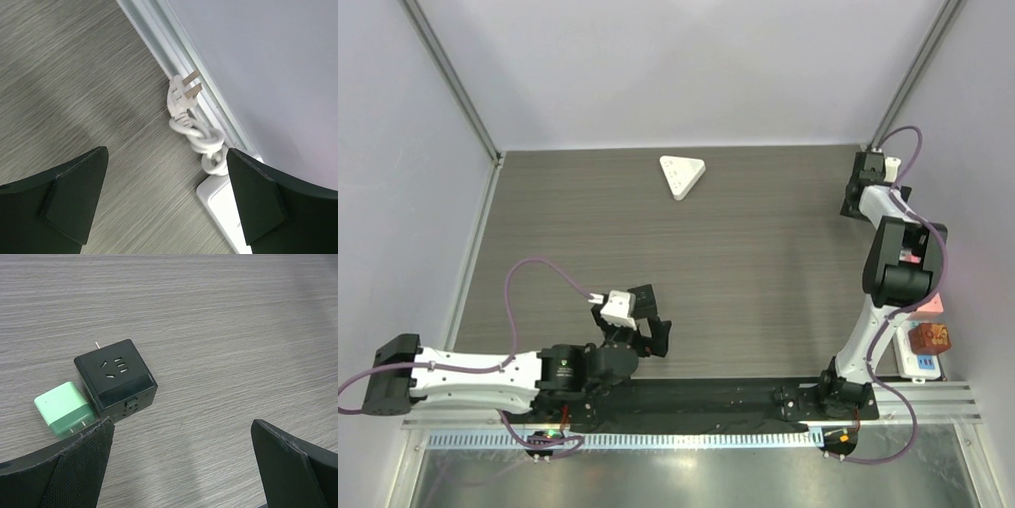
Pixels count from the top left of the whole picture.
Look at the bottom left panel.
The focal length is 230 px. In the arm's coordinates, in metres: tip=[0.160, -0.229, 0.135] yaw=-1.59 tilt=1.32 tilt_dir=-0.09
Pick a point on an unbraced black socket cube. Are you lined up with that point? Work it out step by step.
Unbraced black socket cube: pixel (115, 378)
Going straight down, the gripper lands at: (156, 459)
Offset right in the picture: about -0.050 m
Offset up in the picture: about 0.061 m
Picture right, in the arm's axes = (cos(yaw), sin(yaw)) = (cos(-1.59), sin(-1.59)) = (-0.019, -1.000)
Picture up, in the arm's axes = (-sin(yaw), cos(yaw)) = (1.000, -0.019)
Move = offset right * picture right + offset up * picture up = -0.050 * (-0.019, -1.000) + 0.061 * (1.000, -0.019) = (0.062, 0.049) m
Goal = tip + move = (0.160, -0.229) + (0.062, 0.049) = (0.222, -0.180) m
Distance to move = sqrt(0.062^2 + 0.049^2) = 0.079 m
Lined up (within 0.02 m)? 0.079 >= 0.02, so no
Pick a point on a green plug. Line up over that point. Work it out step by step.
Green plug: pixel (62, 409)
Going straight down, the gripper lands at: (156, 459)
Offset right in the picture: about -0.098 m
Offset up in the picture: about 0.038 m
Picture right, in the arm's axes = (cos(yaw), sin(yaw)) = (cos(-1.59), sin(-1.59)) = (-0.019, -1.000)
Picture up, in the arm's axes = (-sin(yaw), cos(yaw)) = (1.000, -0.019)
Move = offset right * picture right + offset up * picture up = -0.098 * (-0.019, -1.000) + 0.038 * (1.000, -0.019) = (0.040, 0.097) m
Goal = tip + move = (0.160, -0.229) + (0.040, 0.097) = (0.200, -0.132) m
Distance to move = sqrt(0.040^2 + 0.097^2) = 0.105 m
Lined up before moving (within 0.02 m)? 0.105 >= 0.02, so no
